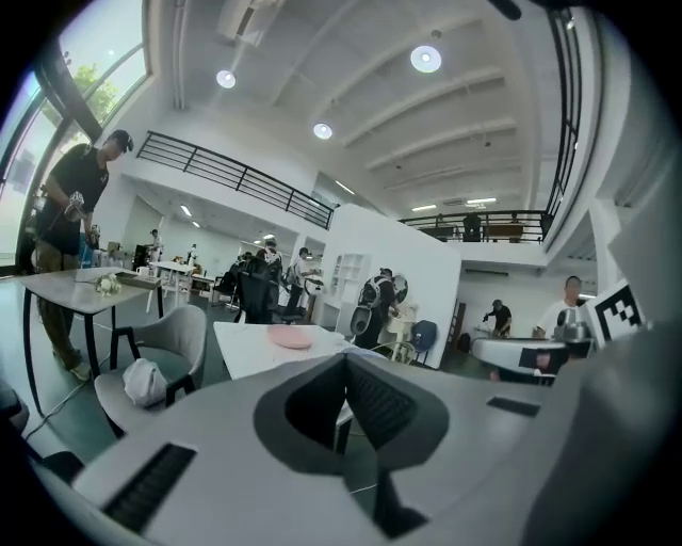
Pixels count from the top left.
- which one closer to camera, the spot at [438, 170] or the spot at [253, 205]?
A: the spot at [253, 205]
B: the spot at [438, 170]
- A
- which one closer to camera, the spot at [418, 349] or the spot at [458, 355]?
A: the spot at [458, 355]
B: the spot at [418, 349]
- B
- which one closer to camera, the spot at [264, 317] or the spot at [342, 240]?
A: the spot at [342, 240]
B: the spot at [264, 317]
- B
